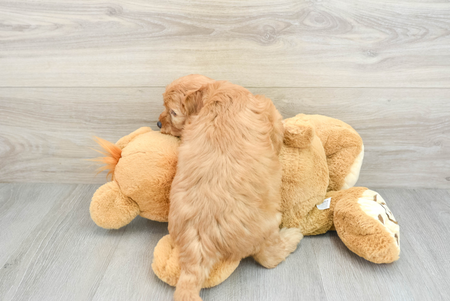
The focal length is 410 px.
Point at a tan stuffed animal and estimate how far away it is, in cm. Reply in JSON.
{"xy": [303, 190], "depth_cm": 80.5}
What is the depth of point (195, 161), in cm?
70.2
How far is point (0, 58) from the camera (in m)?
0.939
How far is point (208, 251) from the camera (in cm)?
68.5
